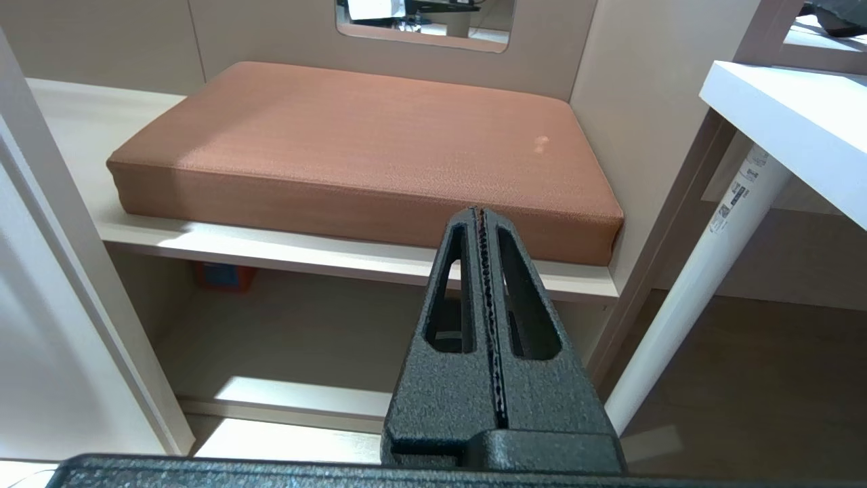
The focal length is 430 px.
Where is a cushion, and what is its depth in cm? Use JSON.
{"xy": [365, 146], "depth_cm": 61.3}
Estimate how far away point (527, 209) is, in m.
0.55
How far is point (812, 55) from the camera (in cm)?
37.2
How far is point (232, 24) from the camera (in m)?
0.82
